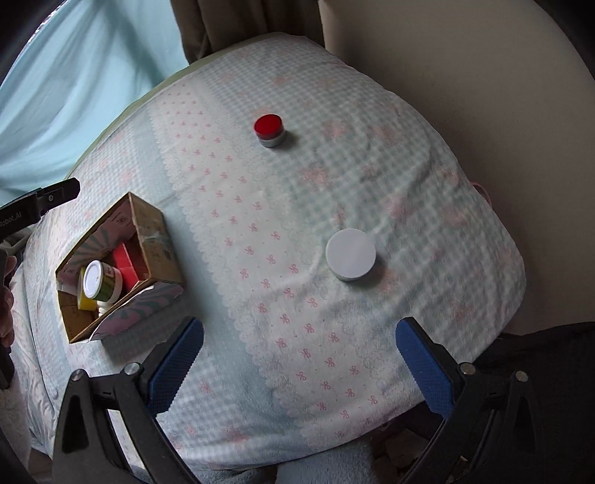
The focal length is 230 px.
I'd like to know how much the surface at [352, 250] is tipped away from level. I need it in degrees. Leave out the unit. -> 2
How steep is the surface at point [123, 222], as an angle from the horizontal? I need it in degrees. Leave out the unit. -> 89
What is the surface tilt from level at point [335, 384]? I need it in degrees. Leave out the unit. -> 0
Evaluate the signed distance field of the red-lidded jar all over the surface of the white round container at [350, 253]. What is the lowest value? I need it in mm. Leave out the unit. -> 205
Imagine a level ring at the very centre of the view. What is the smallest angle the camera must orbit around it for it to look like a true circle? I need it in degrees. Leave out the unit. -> 17
